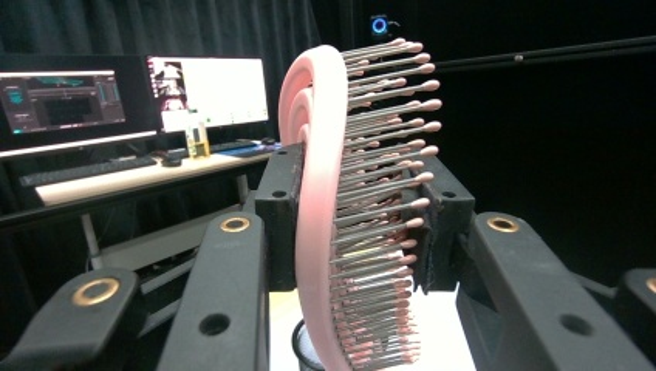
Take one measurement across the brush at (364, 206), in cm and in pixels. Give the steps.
Actual span ~ 3.4 cm
Edges: (298, 212), (428, 201)
Span in the image = sqrt((428 - 298)**2 + (212 - 201)**2) = 130 px
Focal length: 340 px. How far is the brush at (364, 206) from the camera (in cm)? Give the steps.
Depth = focal length * actual span / span in the image = 340 * 3.4 / 130 = 8.9 cm
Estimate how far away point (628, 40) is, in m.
0.890
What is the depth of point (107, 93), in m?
1.370
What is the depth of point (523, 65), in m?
1.072
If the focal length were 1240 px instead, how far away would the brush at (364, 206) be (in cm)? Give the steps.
Depth = focal length * actual span / span in the image = 1240 * 3.4 / 130 = 32.4 cm
